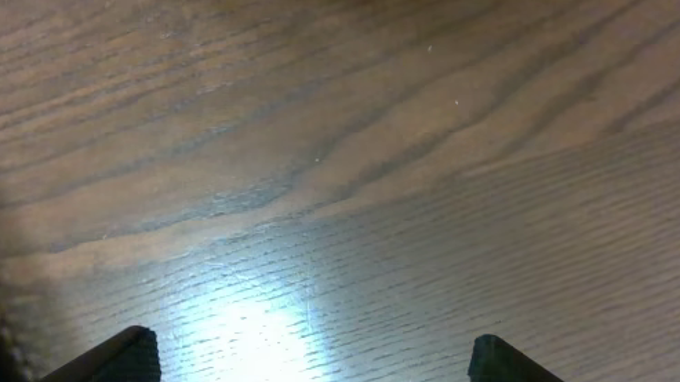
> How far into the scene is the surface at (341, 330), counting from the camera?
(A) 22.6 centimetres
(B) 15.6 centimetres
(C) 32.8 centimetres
A
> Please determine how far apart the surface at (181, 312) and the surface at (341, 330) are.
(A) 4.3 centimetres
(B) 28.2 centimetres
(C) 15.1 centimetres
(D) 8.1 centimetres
D
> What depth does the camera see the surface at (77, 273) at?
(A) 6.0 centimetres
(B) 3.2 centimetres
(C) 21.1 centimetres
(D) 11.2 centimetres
C
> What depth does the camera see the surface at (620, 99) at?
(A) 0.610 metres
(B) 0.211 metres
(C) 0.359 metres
B
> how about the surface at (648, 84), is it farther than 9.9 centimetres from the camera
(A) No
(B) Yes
B
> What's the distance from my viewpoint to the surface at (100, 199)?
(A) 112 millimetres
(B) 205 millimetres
B
